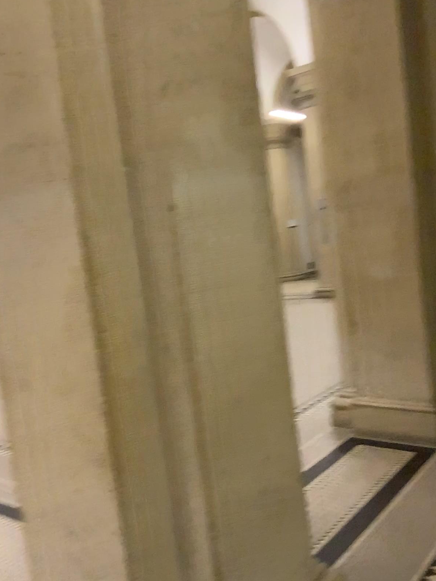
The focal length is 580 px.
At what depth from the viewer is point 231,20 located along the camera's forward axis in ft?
6.43

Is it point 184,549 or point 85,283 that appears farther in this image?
point 184,549

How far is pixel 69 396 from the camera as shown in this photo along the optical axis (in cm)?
178

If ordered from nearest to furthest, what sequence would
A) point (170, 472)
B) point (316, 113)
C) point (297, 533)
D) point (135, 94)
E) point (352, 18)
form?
point (135, 94) < point (170, 472) < point (297, 533) < point (352, 18) < point (316, 113)

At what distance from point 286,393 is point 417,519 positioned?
1288 millimetres

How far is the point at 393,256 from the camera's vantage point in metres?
3.83

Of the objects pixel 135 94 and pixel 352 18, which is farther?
pixel 352 18

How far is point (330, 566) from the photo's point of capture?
256 cm

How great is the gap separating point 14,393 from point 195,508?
0.72 metres

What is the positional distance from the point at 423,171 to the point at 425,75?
60 cm

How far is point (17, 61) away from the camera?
5.61ft

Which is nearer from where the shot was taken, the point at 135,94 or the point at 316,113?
the point at 135,94

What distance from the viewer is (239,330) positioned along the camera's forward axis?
1.93 metres

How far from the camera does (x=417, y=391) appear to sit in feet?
12.7

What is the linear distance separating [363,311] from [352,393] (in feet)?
2.05

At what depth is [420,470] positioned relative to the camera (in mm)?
3420

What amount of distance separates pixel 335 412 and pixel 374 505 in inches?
49.3

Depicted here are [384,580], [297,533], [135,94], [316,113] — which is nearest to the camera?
[135,94]

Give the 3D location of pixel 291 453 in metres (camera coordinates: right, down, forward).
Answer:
(0.27, 0.61, 2.15)

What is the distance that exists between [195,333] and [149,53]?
82 centimetres

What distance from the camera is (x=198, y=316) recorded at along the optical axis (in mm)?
1773

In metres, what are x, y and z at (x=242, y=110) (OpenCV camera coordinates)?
(0.08, -0.61, 1.98)

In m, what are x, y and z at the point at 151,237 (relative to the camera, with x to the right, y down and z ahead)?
(-0.19, -0.16, 1.71)
